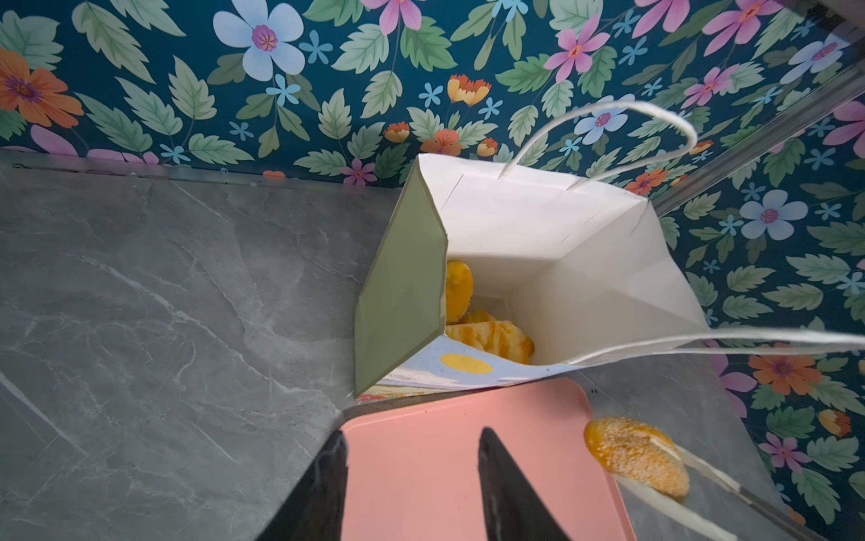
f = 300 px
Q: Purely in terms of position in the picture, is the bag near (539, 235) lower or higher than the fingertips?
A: higher
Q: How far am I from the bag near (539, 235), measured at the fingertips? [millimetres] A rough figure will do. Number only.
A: 258
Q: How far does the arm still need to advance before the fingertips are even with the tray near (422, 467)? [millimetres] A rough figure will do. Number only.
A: 166
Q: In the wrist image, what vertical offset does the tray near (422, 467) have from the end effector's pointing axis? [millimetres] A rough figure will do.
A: down by 271
